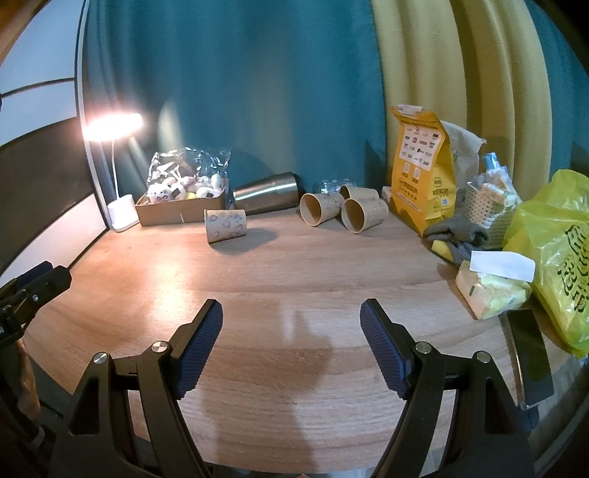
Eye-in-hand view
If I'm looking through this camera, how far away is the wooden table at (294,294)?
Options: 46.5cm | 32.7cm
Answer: 32.7cm
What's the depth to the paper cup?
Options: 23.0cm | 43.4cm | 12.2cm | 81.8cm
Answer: 43.4cm
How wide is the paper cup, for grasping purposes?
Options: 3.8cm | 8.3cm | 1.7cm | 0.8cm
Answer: 8.3cm
